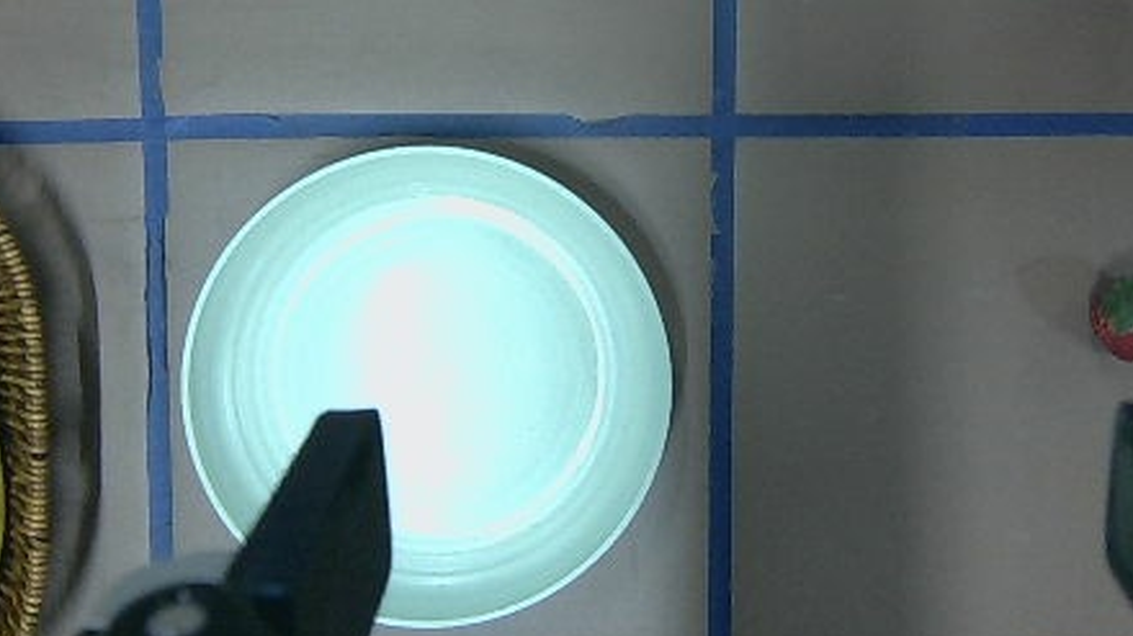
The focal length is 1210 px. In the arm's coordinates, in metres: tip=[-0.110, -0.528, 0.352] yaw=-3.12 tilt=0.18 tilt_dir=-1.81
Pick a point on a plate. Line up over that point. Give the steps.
Plate: at (436, 287)
Going straight down, the gripper lands at: (668, 217)
Gap right in the image: about -0.098 m
Gap up in the image: about -0.027 m
Image right, in the arm's axes = (cos(yaw), sin(yaw)) = (cos(-3.12), sin(-3.12)) = (-1.000, -0.022)
Image up, in the arm's axes = (-sin(yaw), cos(yaw)) = (0.022, -1.000)
Move = gap right * image right + gap up * image up = -0.098 * (-1.000, -0.022) + (-0.027) * (0.022, -1.000) = (0.097, 0.029) m
New position = tip + move = (-0.110, -0.528) + (0.097, 0.029) = (-0.013, -0.499) m
Distance to move = sqrt(0.097^2 + 0.029^2) = 0.101 m
Lined up already (within 0.02 m)? 0.101 >= 0.02, so no
